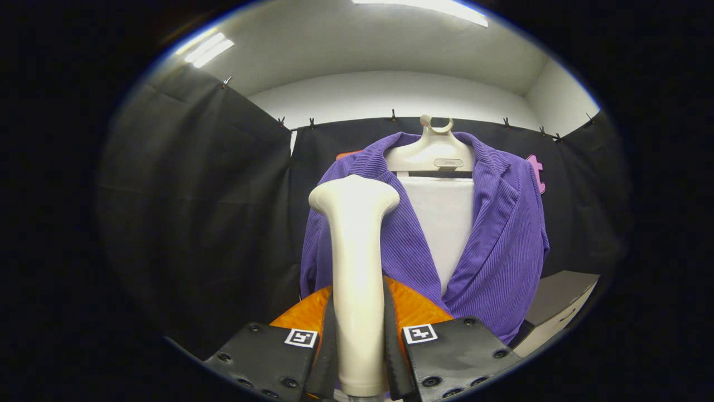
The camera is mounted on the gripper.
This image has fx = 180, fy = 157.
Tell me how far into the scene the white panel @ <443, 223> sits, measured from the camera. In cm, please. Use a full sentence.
The white panel @ <443, 223> has a depth from the camera of 23.0cm.
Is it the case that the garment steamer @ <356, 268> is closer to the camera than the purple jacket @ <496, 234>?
Yes
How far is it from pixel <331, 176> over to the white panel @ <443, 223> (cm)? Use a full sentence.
The straight-line distance between pixel <331, 176> and the white panel @ <443, 223> is 19.2cm.
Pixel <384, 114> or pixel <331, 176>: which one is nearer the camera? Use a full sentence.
Between pixel <384, 114> and pixel <331, 176>, the one more in the foreground is pixel <331, 176>.
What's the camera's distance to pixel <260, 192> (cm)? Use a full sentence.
The estimated depth of pixel <260, 192> from the camera is 80.2cm.
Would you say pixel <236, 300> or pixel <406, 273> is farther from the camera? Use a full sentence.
Of pixel <236, 300> and pixel <406, 273>, the one sitting further away is pixel <236, 300>.
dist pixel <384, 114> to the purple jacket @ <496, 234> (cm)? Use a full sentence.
The direct distance between pixel <384, 114> and the purple jacket @ <496, 234> works out to 129.4cm.
